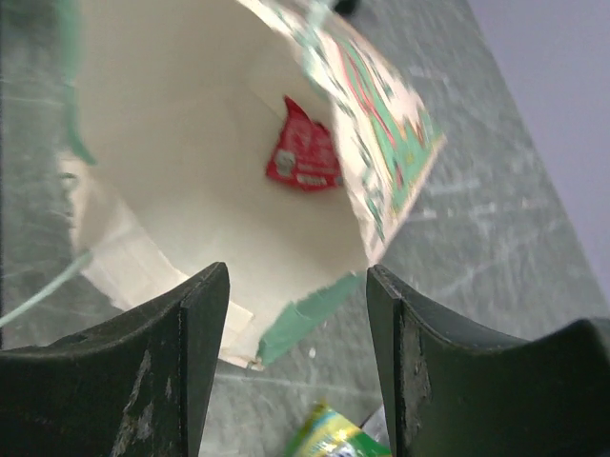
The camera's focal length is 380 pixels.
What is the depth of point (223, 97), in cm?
39.5
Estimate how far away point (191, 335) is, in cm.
10.2
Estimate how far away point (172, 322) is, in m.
0.090
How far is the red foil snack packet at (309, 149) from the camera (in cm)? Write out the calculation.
True size ≈ 7.3 cm
Opposite edges: (300, 188), (317, 122)
Apparent size = sqrt((317 - 300)^2 + (188 - 122)^2) = 68 px
Distance = focal length * true size / apparent size = 380 * 7.3 / 68 = 40.8 cm
